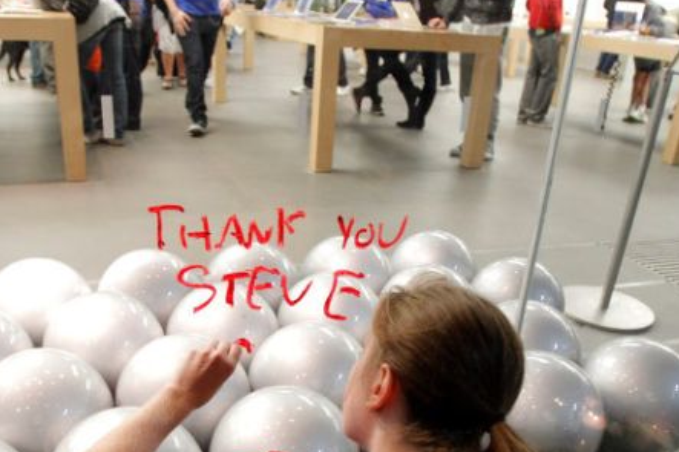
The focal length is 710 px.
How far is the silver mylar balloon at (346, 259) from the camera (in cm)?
230.5
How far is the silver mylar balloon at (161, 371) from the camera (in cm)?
160.4
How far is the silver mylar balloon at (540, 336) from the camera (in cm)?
195.6
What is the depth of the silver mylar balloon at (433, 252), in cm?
241.8
